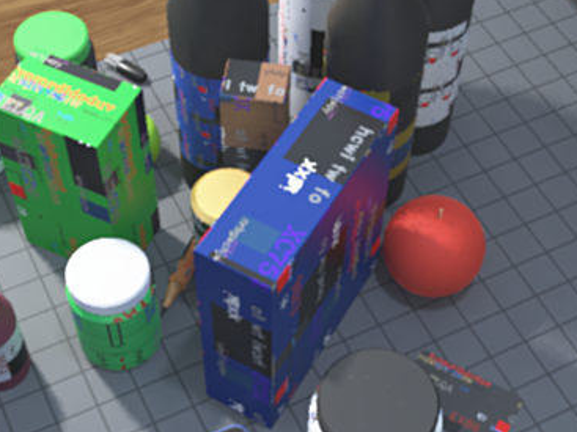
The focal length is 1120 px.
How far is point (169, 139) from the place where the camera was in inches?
39.06

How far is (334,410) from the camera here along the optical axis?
673mm

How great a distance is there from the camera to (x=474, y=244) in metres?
0.85

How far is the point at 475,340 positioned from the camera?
0.88 metres

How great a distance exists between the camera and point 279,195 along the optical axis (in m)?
0.71

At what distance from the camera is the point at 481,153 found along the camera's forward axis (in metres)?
0.99

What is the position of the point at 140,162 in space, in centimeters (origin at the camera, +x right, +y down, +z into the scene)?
(-11.1, -4.0, 84.5)

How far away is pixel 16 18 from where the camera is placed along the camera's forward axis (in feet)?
4.40

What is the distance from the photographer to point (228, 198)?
785 millimetres

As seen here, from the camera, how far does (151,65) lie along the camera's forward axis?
1.04 metres
